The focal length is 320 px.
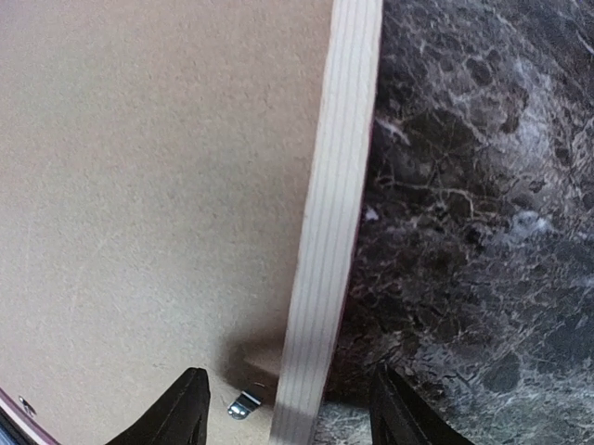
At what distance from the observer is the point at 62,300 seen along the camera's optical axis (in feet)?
0.41

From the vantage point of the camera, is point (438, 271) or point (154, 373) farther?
point (154, 373)

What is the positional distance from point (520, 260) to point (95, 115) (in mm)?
175

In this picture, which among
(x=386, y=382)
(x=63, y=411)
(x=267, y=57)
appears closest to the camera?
(x=386, y=382)

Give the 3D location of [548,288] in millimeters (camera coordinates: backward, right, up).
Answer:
(-83, 90, -23)

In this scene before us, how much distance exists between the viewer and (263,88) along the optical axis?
0.10 metres

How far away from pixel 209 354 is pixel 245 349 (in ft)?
0.05

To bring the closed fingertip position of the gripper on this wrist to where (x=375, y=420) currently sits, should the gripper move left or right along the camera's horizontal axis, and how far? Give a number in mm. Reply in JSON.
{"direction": "right", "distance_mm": 29}

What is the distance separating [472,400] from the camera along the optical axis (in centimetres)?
9.2

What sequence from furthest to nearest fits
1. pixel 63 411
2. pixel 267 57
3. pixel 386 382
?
pixel 63 411, pixel 267 57, pixel 386 382

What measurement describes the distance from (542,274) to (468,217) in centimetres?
3.6

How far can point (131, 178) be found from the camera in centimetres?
11.4

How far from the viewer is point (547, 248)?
8.3 cm

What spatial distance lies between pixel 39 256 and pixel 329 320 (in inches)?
5.76

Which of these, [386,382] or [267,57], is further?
[267,57]

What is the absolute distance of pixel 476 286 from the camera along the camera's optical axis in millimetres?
90

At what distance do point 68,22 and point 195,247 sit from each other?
5.61 inches

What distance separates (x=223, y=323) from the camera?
0.359 ft

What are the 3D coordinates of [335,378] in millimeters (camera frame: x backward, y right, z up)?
(-104, 17, -56)

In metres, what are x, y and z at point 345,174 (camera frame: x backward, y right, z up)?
(-0.085, 0.016, 0.013)

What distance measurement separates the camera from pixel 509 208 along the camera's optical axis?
86 mm

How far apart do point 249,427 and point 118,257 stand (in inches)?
3.46

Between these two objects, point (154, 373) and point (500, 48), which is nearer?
point (500, 48)

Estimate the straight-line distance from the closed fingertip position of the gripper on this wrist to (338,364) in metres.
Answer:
0.02

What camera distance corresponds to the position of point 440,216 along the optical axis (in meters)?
0.09

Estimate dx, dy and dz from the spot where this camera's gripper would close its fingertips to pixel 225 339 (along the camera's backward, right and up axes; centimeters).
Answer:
(-1.6, -2.4, 0.9)

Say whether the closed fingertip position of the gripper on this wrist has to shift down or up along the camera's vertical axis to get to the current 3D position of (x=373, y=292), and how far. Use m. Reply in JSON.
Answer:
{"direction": "up", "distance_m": 0.029}
